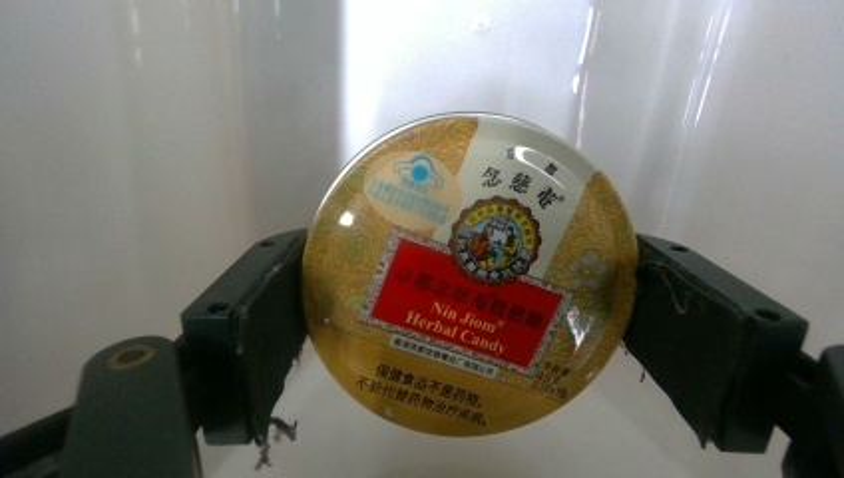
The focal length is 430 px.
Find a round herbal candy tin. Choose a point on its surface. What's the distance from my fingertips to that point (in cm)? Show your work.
Where the fingertips would meet: at (455, 263), depth ≈ 11.2 cm
Round herbal candy tin: at (470, 263), depth ≈ 8.2 cm
Ahead = object depth - fingertip depth = 8.2 - 11.2 = -3.0 cm
Right of the fingertips ≈ 0.1 cm
Down from the fingertips ≈ -0.2 cm
Total distance = √(ahead² + right² + down²) = √((-3.0)² + 0.1² + (-0.2)²) = 3.0 cm
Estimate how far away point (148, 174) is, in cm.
15.0
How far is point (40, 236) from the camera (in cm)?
15.8
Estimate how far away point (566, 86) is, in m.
0.145
